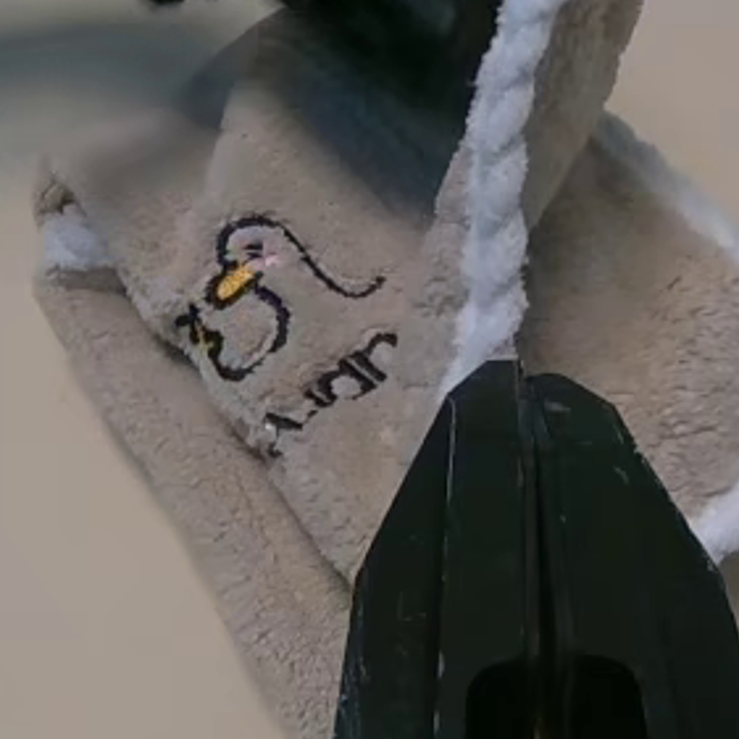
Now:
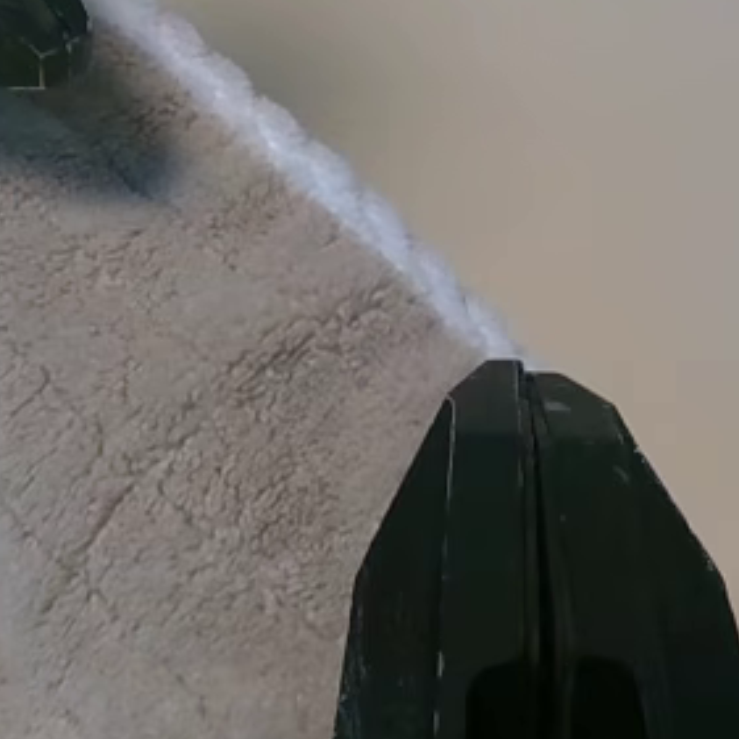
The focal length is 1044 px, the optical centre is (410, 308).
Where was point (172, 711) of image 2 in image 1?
hidden
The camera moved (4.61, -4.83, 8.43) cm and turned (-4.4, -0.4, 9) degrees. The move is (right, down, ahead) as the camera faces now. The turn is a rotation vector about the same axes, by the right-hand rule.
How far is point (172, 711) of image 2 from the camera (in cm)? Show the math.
Match in image 1: hidden, so can't triangulate
Depth by eye: about 12.1 cm
